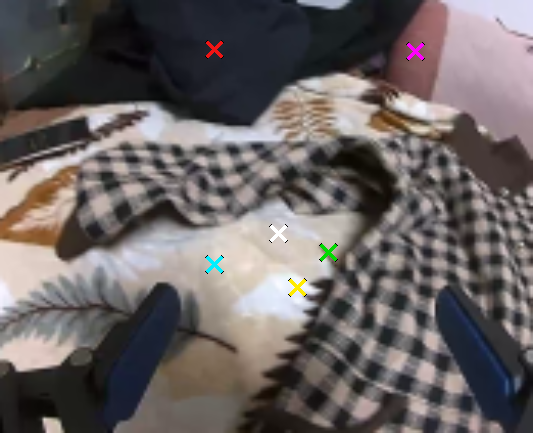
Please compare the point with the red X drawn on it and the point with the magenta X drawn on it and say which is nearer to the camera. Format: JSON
{"value": "point with the red X drawn on it"}

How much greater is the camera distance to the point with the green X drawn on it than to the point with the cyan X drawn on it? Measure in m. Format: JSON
{"value_m": 0.040}

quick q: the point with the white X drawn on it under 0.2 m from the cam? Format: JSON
{"value": false}

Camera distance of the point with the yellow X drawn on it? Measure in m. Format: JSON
{"value_m": 0.259}

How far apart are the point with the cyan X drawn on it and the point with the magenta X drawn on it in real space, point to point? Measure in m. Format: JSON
{"value_m": 0.528}

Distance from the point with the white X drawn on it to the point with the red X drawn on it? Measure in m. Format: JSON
{"value_m": 0.272}

